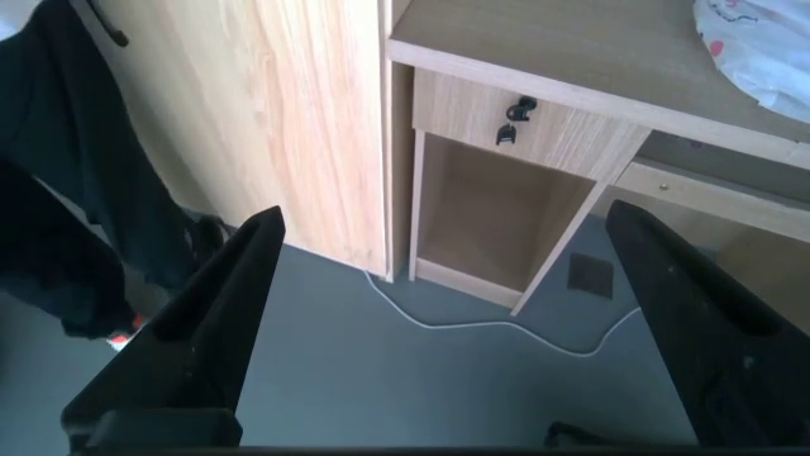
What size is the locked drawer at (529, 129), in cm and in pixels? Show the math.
True size ≈ 27.3 cm
Endpoints: (414, 99), (631, 156)
Size in the image = √((631 - 414)² + (156 - 99)²) = 224 px
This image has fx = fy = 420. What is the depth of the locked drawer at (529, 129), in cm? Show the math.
Depth = focal length × true size / size in the image = 420 × 27.3 / 224 = 51.2 cm
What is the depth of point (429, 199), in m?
0.872
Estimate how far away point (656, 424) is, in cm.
92.5
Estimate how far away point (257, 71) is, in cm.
58.5
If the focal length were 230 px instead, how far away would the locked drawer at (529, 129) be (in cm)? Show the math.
Depth = focal length × true size / size in the image = 230 × 27.3 / 224 = 28.0 cm
